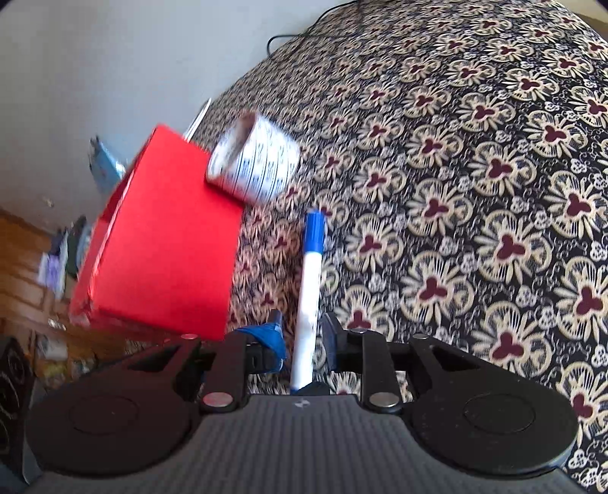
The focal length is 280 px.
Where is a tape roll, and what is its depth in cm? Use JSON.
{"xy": [254, 160], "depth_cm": 23.2}
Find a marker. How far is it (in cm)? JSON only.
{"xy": [303, 355], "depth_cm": 14.8}
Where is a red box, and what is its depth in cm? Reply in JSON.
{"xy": [159, 265], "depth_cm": 21.1}
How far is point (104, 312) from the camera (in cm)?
16.6
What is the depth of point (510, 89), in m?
0.138
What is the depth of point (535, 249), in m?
0.109
